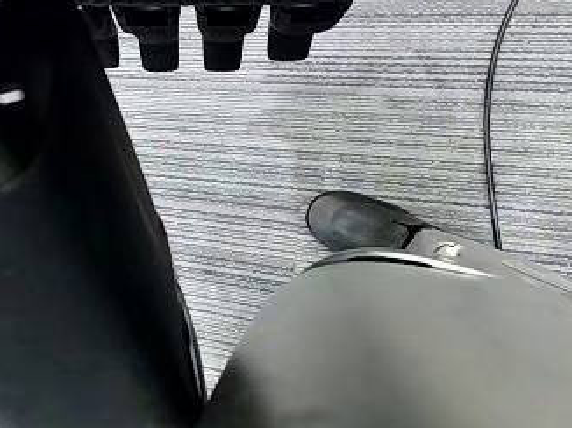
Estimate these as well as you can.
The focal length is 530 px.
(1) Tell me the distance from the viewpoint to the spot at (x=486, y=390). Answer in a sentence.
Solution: In this image, the depth of the spot at (x=486, y=390) is roughly 116 millimeters.
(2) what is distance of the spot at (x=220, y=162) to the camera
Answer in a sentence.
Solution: Looking through the camera, the spot at (x=220, y=162) is about 637 millimeters away.
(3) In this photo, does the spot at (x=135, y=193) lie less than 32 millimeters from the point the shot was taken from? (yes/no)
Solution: No
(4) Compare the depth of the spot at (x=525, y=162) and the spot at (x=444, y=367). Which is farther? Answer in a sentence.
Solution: Of the spot at (x=525, y=162) and the spot at (x=444, y=367), the one farther from the camera is the spot at (x=525, y=162).
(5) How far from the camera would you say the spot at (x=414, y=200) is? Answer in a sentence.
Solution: Measured from the camera, the spot at (x=414, y=200) is 616 millimeters away.
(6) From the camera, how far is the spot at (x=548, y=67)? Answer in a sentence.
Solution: The distance between the camera and the spot at (x=548, y=67) comes out to 600 millimeters.
